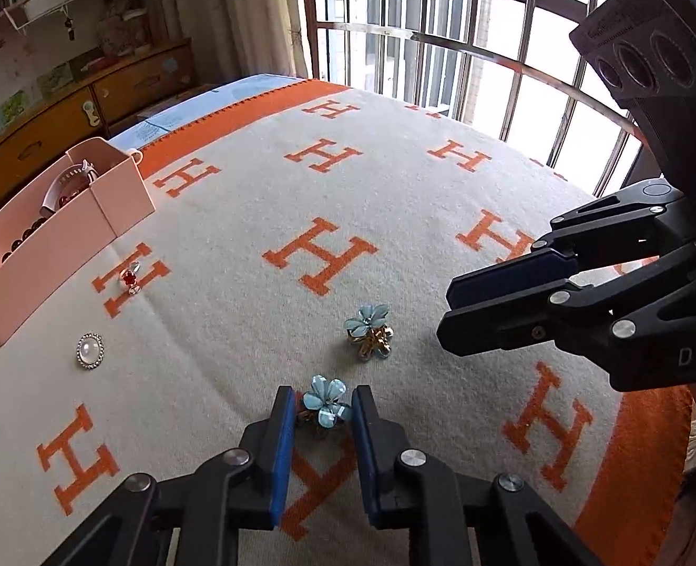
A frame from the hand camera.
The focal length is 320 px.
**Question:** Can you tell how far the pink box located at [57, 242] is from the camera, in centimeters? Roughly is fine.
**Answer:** The depth is 15 cm.

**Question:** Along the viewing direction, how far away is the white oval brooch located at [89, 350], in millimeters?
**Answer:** That's 131 mm.

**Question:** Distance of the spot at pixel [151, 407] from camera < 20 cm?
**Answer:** yes

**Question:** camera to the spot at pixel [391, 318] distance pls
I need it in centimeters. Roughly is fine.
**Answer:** Approximately 15 cm.

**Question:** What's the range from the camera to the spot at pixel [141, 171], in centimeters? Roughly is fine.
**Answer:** The camera is 25 cm from the spot at pixel [141, 171].

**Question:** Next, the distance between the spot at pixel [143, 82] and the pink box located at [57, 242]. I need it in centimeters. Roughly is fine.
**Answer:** They're about 92 cm apart.

